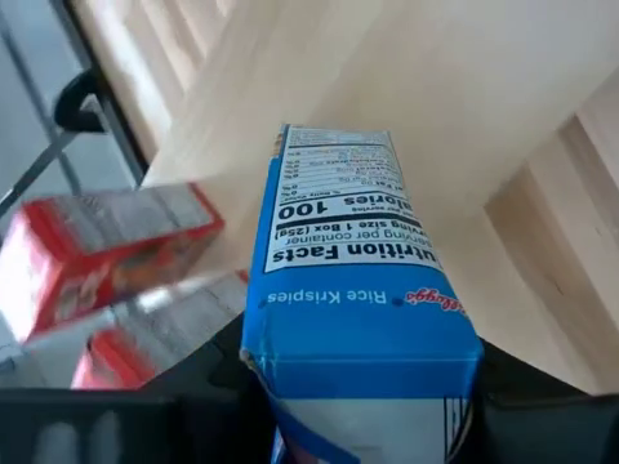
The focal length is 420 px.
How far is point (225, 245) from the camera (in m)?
0.293
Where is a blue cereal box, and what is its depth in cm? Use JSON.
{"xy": [365, 297], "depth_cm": 7.1}
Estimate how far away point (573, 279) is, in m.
0.320
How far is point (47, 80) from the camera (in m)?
1.881
